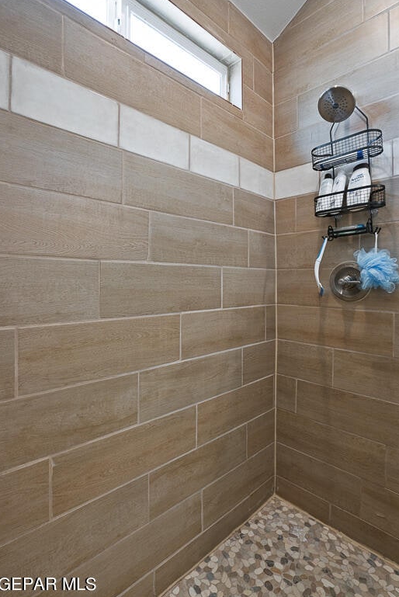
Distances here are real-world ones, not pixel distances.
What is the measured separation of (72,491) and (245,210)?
1.28 meters

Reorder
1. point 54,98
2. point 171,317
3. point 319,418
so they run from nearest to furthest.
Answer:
point 54,98 → point 171,317 → point 319,418

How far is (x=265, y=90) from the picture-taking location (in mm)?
1627

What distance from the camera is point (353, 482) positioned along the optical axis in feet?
4.59

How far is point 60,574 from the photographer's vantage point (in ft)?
3.03

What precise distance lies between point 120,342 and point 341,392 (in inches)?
40.6

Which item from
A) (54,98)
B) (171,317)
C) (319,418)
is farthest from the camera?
(319,418)

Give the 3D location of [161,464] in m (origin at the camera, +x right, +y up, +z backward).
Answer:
(-0.14, -0.61, -1.17)

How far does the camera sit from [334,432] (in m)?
1.46

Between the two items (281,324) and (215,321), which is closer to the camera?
(215,321)

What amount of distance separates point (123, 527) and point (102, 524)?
0.09 metres

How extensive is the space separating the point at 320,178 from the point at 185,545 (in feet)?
5.51

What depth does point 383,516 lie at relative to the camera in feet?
4.32

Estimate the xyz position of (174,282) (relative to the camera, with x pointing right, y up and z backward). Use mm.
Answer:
(-96, 58, -1202)

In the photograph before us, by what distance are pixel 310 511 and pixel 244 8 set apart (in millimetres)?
2422

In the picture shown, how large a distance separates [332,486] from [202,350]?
0.91 metres

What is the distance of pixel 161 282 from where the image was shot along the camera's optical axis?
1.16 metres

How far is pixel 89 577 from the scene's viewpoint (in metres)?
0.98

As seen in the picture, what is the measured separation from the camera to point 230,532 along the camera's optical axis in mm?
1446

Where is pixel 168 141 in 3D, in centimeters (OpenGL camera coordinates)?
(-11, 58, -119)

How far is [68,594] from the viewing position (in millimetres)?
932

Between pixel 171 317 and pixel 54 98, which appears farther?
pixel 171 317

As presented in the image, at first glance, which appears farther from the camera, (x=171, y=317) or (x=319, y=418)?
(x=319, y=418)
